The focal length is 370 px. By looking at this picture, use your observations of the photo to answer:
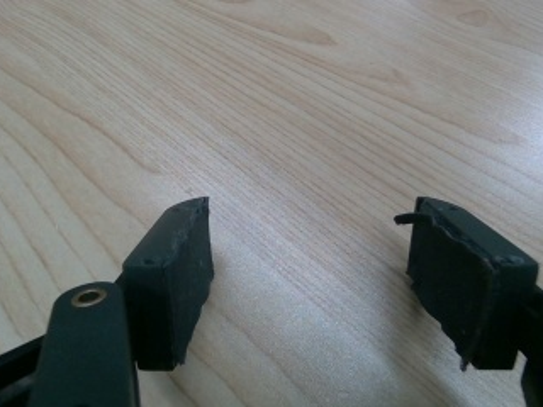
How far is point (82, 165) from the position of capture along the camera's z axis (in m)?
0.130

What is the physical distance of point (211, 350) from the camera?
0.319ft

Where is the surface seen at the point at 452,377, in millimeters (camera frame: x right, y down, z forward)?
(46, 44, 92)

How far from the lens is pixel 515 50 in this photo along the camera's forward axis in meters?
0.155

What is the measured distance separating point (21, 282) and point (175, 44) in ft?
0.366

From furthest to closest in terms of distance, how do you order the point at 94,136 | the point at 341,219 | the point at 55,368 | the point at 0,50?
the point at 0,50 → the point at 94,136 → the point at 341,219 → the point at 55,368

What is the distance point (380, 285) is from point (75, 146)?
0.376 feet

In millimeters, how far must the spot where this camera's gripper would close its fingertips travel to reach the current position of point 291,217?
8

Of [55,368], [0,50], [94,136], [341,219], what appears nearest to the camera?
[55,368]

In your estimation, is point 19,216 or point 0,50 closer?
point 19,216

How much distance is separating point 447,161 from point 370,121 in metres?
0.031

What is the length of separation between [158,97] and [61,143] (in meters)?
0.039

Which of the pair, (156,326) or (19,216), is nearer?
(156,326)

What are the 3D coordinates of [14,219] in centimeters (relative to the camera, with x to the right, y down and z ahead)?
(-8.2, 0.5, 11.9)

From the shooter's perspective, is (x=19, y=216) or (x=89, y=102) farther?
(x=89, y=102)

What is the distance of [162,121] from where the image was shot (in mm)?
139

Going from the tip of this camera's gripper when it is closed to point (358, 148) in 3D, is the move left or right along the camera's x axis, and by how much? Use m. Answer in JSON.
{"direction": "right", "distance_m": 0.019}

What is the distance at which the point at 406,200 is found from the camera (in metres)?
0.119

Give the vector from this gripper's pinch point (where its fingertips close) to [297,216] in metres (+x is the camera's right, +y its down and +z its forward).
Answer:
(-0.003, -0.002, 0.005)

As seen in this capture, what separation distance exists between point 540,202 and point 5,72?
209 mm

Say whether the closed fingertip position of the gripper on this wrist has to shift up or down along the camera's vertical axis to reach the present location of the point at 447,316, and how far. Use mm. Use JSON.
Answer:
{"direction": "down", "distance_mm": 18}

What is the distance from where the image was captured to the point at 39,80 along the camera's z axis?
15.2 cm

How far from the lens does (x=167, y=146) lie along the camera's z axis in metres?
0.133

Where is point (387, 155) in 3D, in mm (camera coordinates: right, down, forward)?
(41, -17, 129)

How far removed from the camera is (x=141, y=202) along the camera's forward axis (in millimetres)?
121

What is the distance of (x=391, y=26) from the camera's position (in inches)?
6.51

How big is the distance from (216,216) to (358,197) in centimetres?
4.6
